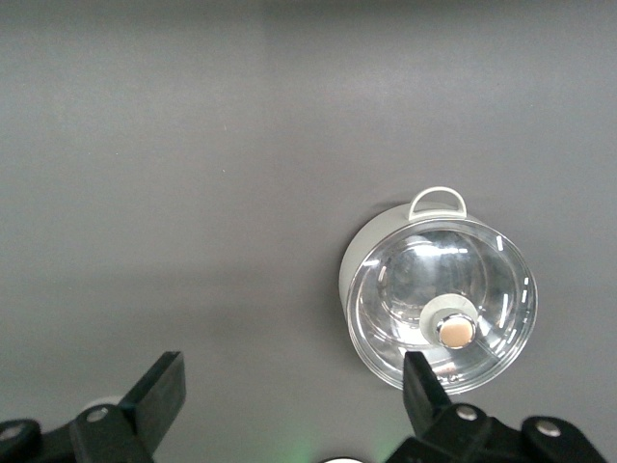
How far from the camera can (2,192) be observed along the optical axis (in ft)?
1.889

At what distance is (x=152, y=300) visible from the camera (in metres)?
0.615

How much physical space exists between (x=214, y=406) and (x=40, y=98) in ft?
1.859

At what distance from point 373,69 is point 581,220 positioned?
1.311ft

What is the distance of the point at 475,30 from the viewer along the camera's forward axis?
52.0cm

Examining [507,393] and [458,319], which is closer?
[458,319]

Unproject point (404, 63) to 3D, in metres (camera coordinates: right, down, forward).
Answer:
(0.134, -0.243, 0.530)

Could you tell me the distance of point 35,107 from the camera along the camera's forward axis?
548 mm

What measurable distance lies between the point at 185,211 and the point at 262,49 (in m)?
0.266

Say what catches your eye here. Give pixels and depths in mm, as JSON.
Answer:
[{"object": "tan knob", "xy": [455, 332], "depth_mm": 418}]

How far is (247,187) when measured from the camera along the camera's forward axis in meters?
0.572

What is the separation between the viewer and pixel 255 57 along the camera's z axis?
1.740 ft

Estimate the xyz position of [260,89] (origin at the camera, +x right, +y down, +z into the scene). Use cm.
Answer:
(-7.3, -20.8, 54.0)

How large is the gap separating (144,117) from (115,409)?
52.9cm

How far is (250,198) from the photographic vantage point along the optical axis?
576 millimetres

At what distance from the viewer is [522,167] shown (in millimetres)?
561

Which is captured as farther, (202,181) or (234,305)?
(234,305)

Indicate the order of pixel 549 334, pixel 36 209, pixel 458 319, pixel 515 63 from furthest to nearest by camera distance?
pixel 549 334, pixel 36 209, pixel 515 63, pixel 458 319
